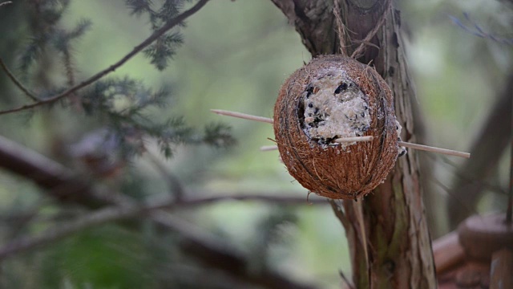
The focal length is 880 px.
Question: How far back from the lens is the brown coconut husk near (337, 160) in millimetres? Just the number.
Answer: 704

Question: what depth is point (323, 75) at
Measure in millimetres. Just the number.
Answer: 712

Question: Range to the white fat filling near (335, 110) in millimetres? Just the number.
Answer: 700

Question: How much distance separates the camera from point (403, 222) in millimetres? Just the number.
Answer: 835

